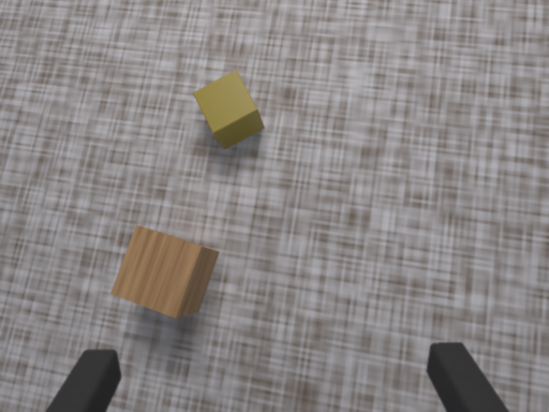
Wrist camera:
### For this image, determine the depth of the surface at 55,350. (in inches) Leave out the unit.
10.5

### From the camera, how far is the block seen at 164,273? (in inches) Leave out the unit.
8.9

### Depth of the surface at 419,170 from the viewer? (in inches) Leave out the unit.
10.3

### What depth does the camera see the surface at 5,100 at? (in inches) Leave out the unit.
12.1

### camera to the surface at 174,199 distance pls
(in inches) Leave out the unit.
10.9

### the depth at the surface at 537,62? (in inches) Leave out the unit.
10.5

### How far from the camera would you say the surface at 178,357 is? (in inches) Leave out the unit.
10.1

